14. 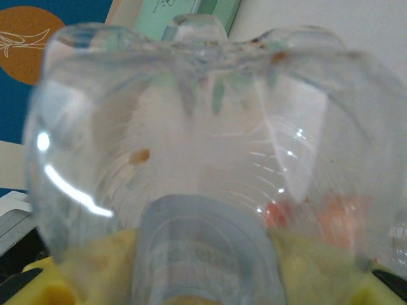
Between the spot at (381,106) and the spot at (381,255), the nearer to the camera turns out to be the spot at (381,255).
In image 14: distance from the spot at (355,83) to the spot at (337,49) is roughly 51 millimeters
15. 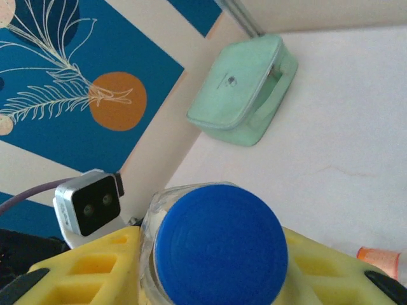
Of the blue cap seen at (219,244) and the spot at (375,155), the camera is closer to the blue cap seen at (219,244).
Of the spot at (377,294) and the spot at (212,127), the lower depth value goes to the spot at (377,294).
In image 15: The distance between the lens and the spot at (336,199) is 406 millimeters.
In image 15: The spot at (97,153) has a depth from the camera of 698 millimeters.
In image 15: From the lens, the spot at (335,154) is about 439 millimeters away.
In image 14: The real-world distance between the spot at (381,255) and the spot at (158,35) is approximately 450 millimeters.
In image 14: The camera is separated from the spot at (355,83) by 281 millimeters.
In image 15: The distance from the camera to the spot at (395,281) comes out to 58 millimeters.
